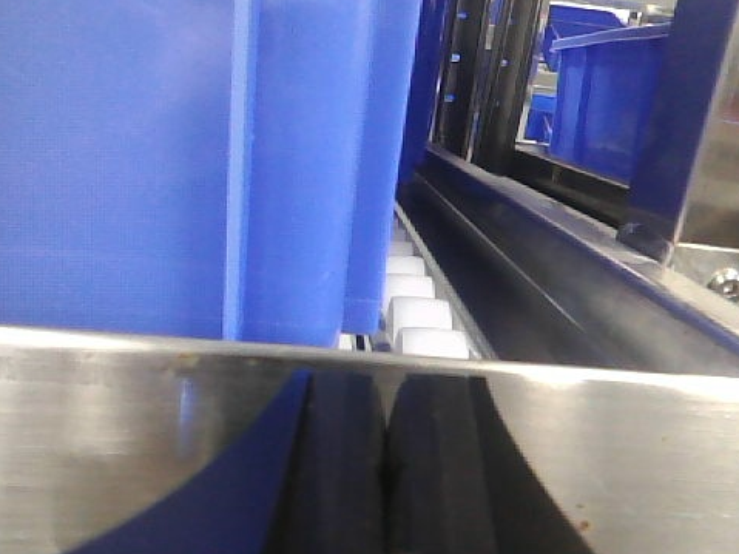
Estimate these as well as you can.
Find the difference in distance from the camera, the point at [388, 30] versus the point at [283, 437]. ~0.080 meters
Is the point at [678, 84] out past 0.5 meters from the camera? no
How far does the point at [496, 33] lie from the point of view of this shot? ~0.916 meters
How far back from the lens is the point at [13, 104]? ~0.166 meters
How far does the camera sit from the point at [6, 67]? ~0.161 meters
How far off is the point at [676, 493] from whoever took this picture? ~0.172 meters
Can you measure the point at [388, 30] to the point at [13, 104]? ~0.084 meters
